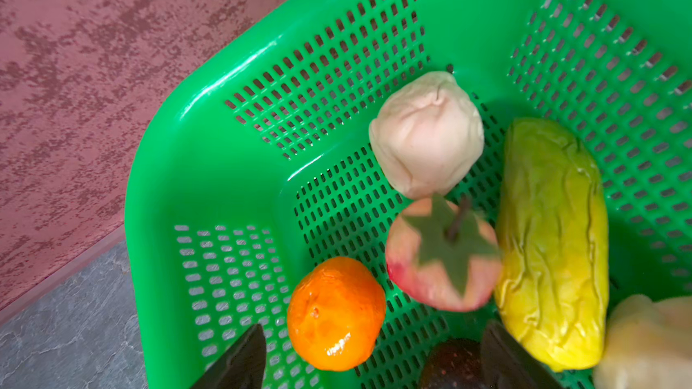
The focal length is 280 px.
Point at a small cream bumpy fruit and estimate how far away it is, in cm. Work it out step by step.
Position in the image: (426, 134)
Edge pixels: (381, 169), (475, 106)
Apparent size = sqrt((475 - 381)^2 + (169 - 106)^2) = 113 px
Physical size ≈ 6.2 cm
Depth = focal length * physical size / apparent size = 280 * 6.2 / 113 = 15.4 cm
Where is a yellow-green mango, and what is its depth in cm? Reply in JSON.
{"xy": [553, 242], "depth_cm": 13.1}
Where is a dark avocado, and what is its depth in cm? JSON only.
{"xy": [449, 387], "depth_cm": 12.6}
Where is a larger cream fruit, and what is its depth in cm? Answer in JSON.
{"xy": [681, 361], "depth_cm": 9.9}
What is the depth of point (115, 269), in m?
0.28
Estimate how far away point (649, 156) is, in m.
0.13
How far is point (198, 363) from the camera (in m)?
0.13
